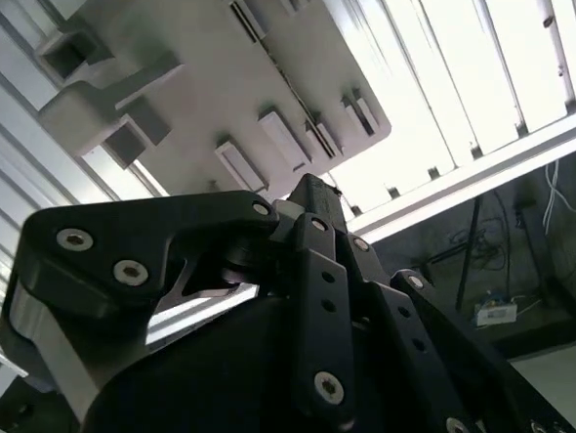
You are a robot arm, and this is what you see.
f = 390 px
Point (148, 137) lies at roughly 30 centimetres from the camera.
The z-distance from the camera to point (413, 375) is 7 centimetres.
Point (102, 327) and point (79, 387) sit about 1 centimetre from each other.
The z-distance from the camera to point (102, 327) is 7 centimetres.
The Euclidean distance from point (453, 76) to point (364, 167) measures 10 centimetres.
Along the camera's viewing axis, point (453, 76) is 31 centimetres out.
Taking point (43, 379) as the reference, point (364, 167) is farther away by 28 centimetres.
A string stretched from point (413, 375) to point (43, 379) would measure 8 centimetres.
